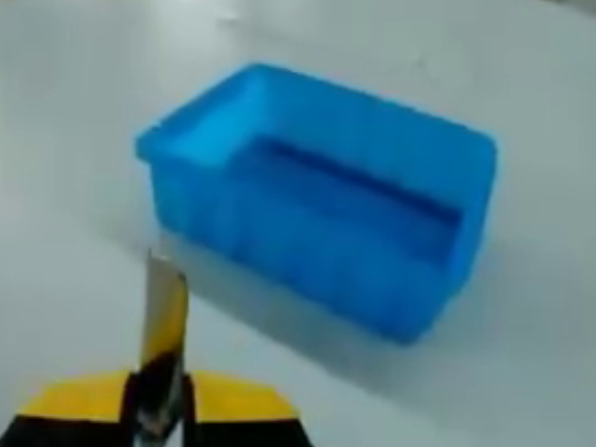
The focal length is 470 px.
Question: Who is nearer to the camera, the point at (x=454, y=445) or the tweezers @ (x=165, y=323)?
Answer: The tweezers @ (x=165, y=323)

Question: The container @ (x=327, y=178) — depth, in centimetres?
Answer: Approximately 30 centimetres

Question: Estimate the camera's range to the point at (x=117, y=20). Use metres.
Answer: Approximately 0.50 metres

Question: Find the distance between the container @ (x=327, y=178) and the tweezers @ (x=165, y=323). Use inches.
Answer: Approximately 9 inches

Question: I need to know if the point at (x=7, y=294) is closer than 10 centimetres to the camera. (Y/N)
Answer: N

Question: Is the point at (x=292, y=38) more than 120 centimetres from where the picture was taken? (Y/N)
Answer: N

